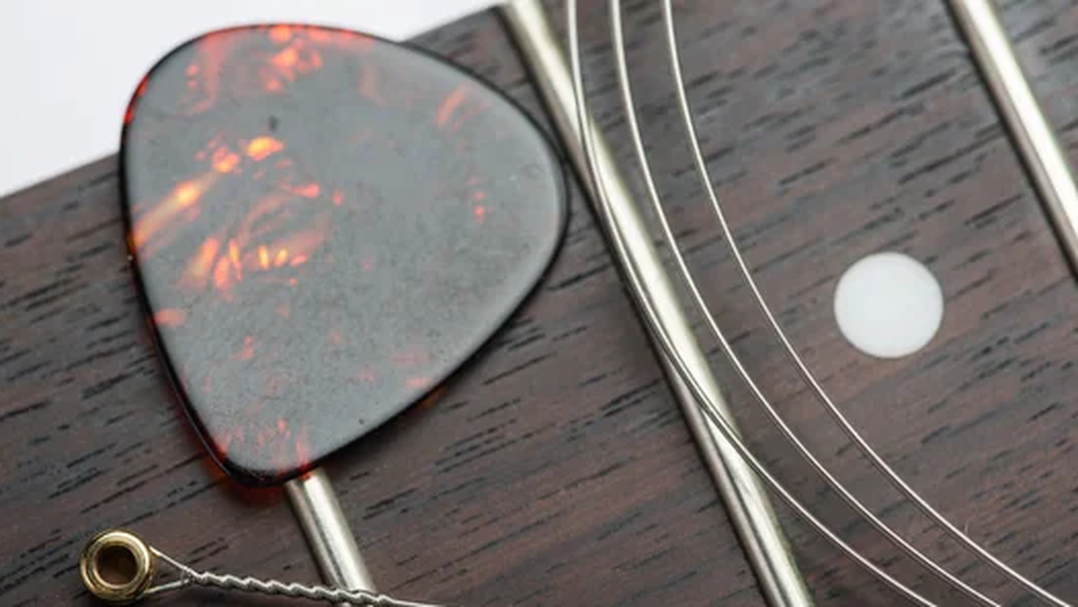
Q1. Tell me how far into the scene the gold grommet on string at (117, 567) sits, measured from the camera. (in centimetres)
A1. 14 cm

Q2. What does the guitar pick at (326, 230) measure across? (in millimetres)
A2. 24 mm

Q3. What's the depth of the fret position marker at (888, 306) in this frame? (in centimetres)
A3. 14 cm

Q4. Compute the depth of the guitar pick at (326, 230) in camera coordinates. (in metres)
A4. 0.14 m

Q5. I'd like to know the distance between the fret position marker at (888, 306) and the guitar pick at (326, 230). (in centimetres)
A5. 3 cm

